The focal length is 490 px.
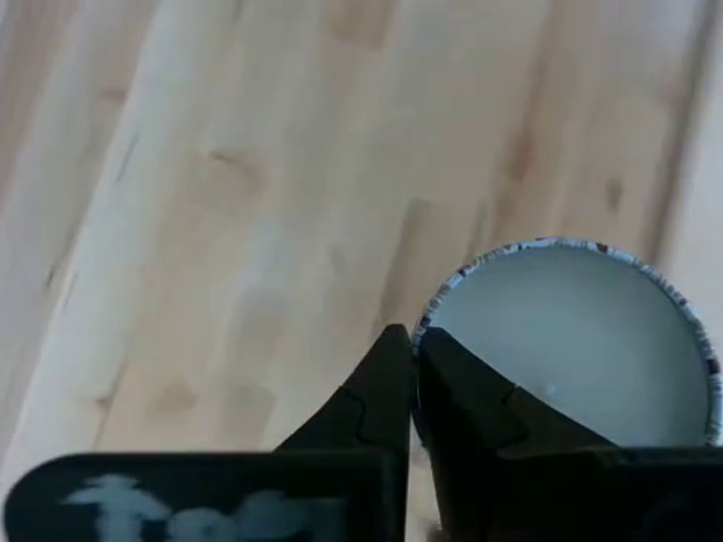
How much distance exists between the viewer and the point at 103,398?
0.28m

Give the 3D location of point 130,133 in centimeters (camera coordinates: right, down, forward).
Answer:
(-13.3, -7.9, 28.6)

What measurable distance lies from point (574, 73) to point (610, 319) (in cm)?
25.5

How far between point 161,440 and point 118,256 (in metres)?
0.11

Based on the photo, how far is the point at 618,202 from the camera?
0.32 m

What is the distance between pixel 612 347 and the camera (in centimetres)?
11.7

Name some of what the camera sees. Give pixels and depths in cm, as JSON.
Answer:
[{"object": "whitish-silver cup", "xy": [567, 350], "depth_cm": 11.7}]

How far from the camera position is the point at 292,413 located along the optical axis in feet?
0.95

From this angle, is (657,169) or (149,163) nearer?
(149,163)

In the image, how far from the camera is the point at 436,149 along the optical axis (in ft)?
1.00

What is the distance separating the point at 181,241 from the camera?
0.29 metres

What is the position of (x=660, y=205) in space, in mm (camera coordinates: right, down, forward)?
(197, -43, 317)

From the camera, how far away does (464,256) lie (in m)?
0.30

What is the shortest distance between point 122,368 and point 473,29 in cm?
29.4

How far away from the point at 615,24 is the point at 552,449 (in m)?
0.35

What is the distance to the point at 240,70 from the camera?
0.29 metres

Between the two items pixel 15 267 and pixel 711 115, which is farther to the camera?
pixel 711 115
